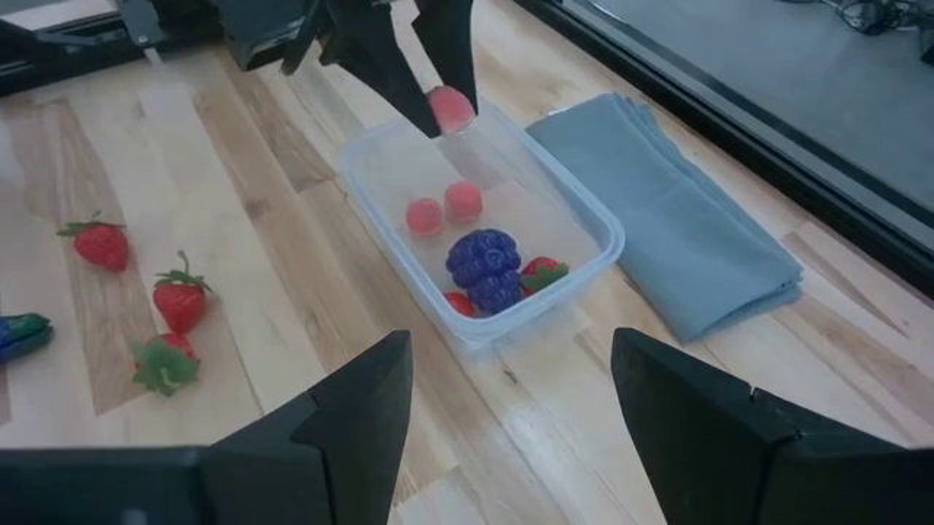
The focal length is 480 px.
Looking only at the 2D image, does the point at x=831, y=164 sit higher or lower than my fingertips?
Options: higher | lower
higher
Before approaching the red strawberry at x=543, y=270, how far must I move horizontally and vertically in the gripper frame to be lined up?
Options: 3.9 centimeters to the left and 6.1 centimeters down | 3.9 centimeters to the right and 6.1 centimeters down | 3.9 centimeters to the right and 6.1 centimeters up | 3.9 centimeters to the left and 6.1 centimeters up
3.9 centimeters to the right and 6.1 centimeters down
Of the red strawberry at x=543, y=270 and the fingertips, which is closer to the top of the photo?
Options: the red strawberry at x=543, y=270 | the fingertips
the red strawberry at x=543, y=270
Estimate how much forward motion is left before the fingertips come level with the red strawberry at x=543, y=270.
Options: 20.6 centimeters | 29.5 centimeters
20.6 centimeters
